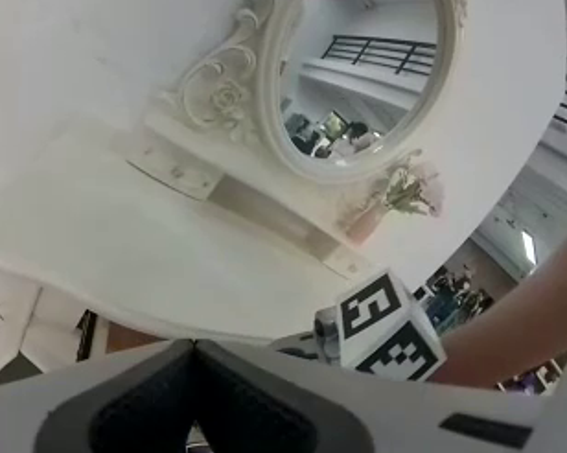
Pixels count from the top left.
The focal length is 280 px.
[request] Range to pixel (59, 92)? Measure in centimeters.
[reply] 41.0
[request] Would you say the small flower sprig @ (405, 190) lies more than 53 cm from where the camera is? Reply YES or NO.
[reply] YES.
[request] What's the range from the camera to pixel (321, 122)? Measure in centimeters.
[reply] 69.1
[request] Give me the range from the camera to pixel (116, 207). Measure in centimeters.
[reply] 33.5
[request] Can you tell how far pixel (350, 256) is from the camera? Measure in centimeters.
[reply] 78.0
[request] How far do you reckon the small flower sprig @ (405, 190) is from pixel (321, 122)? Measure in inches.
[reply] 11.1
